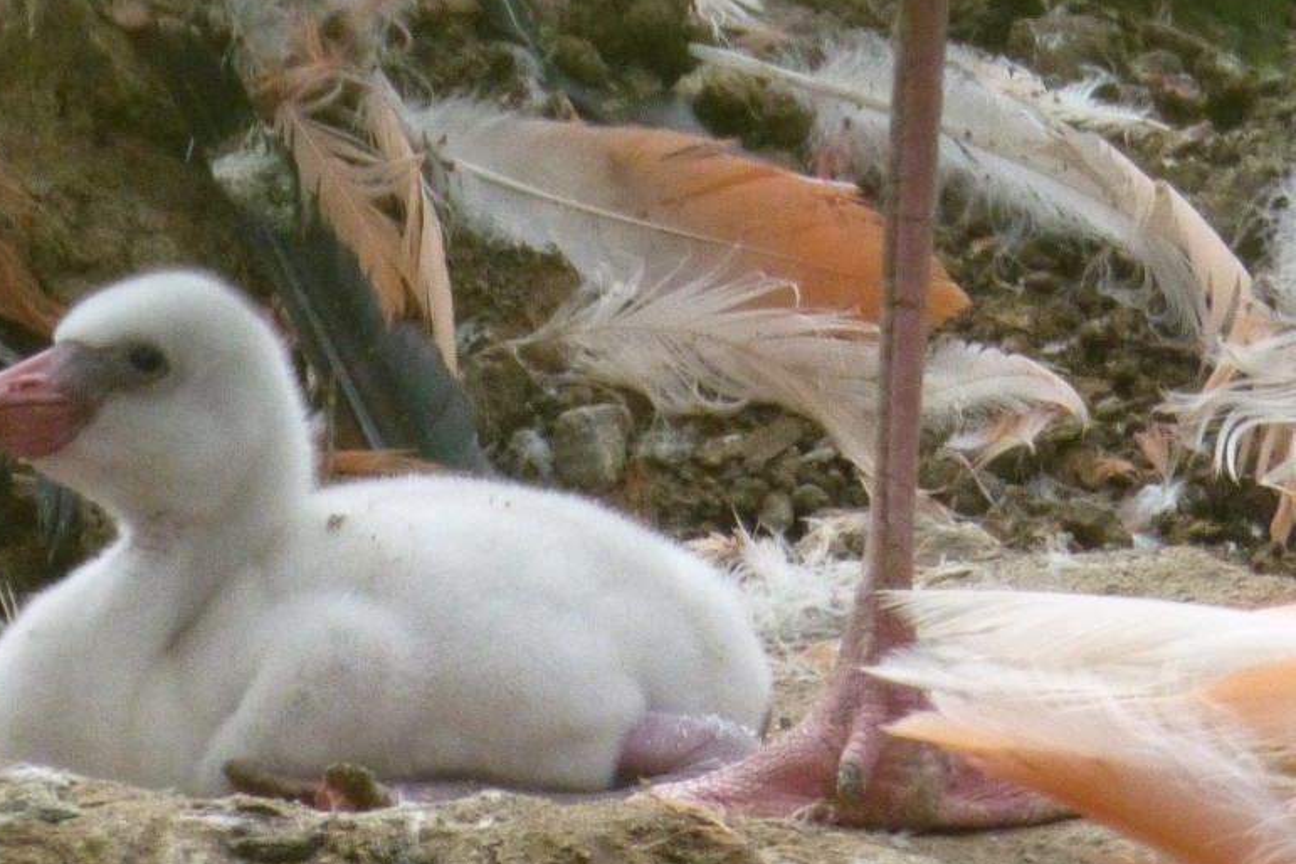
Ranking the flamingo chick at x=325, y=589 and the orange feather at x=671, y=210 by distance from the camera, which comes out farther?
The orange feather.

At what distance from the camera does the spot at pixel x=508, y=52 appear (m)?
0.923 m.

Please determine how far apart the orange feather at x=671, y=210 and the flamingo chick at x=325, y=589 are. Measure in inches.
7.2 in.

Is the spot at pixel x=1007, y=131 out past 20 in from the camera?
Yes.

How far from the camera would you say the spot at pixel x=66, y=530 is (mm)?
827 mm.

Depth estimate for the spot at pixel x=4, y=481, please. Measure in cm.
85.3 cm.

